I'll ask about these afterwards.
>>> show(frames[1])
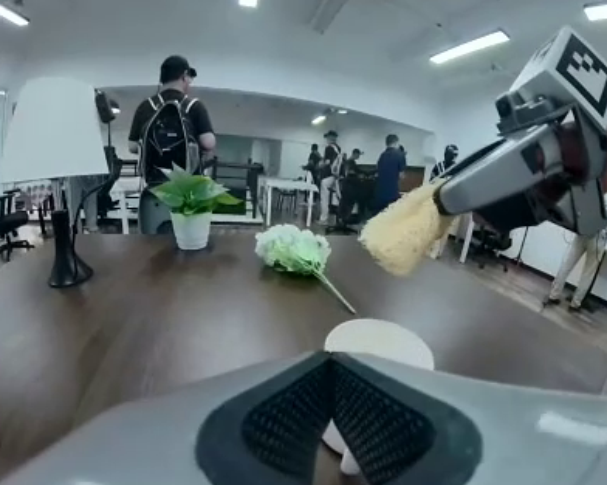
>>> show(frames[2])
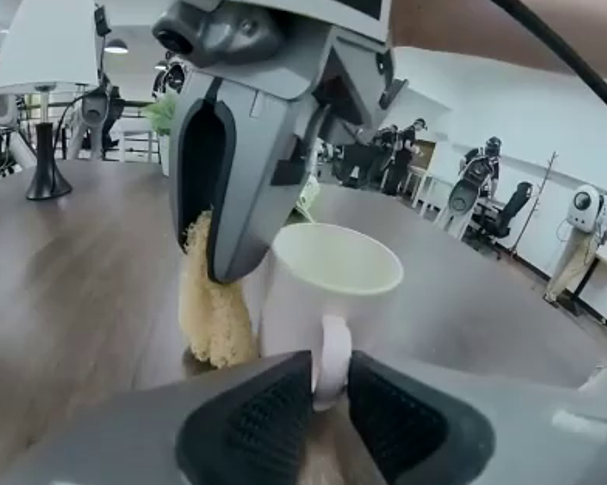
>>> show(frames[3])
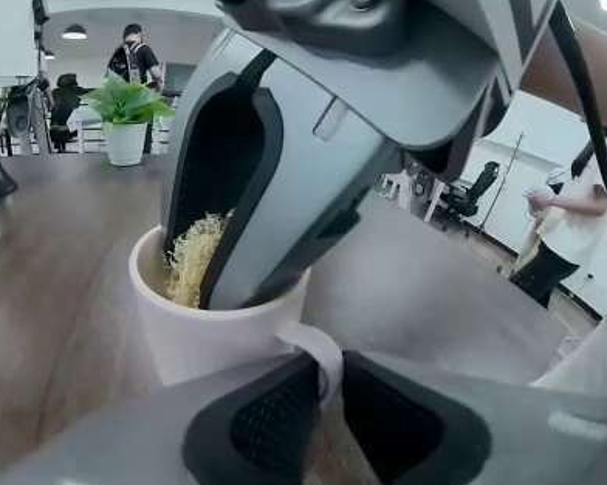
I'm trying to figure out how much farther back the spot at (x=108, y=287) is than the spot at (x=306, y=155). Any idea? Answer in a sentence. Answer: The depth gap between the spot at (x=306, y=155) and the farther spot at (x=108, y=287) is 0.10 m.
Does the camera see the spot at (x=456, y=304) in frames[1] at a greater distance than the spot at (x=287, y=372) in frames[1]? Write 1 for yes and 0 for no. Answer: 1
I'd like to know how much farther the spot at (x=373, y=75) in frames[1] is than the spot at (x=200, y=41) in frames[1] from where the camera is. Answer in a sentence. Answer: Measured from the camera, the spot at (x=373, y=75) in frames[1] sits behind the spot at (x=200, y=41) in frames[1] by 0.71 m.
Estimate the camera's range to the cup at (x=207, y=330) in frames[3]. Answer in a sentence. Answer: Looking through the camera, the cup at (x=207, y=330) in frames[3] is about 0.07 m away.
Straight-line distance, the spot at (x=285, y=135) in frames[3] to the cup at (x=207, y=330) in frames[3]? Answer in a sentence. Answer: A straight line from the spot at (x=285, y=135) in frames[3] to the cup at (x=207, y=330) in frames[3] would be 0.07 m long.
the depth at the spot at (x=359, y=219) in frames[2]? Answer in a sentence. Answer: Measured from the camera, the spot at (x=359, y=219) in frames[2] is 0.50 m away.
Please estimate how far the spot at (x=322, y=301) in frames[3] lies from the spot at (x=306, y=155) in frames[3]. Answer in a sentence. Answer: The vector from the spot at (x=322, y=301) in frames[3] to the spot at (x=306, y=155) in frames[3] has a length of 0.17 m.
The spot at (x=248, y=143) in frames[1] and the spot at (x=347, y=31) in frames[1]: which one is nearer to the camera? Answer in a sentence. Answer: Between the spot at (x=248, y=143) in frames[1] and the spot at (x=347, y=31) in frames[1], the one more in the foreground is the spot at (x=347, y=31) in frames[1].
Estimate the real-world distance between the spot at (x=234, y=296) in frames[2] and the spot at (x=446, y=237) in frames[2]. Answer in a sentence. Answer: The straight-line distance between the spot at (x=234, y=296) in frames[2] and the spot at (x=446, y=237) in frames[2] is 0.56 m.
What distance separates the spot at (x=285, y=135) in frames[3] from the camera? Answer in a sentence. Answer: The spot at (x=285, y=135) in frames[3] has a depth from the camera of 0.08 m.
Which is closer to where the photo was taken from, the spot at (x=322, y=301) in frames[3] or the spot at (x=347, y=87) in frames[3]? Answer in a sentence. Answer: Of the spot at (x=322, y=301) in frames[3] and the spot at (x=347, y=87) in frames[3], the shallower in depth is the spot at (x=347, y=87) in frames[3].
